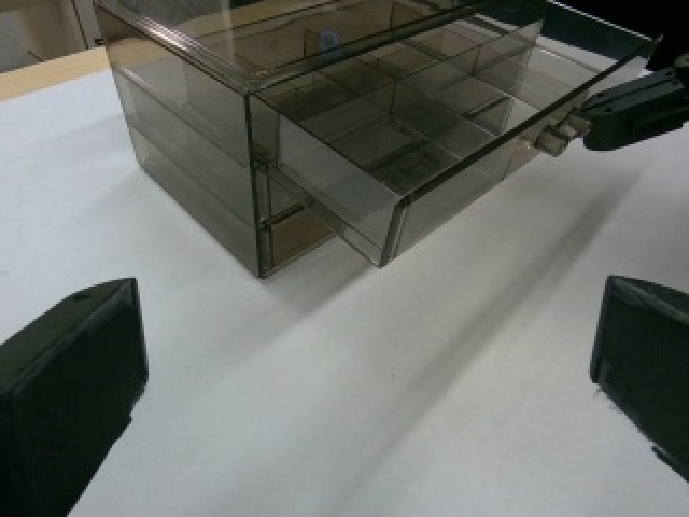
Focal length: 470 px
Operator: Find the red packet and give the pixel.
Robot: I don't see the red packet anywhere in the frame.
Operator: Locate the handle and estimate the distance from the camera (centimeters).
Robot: (x=552, y=132), 22.2 cm
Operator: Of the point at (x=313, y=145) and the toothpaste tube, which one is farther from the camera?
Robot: The camera can't see the toothpaste tube from here.
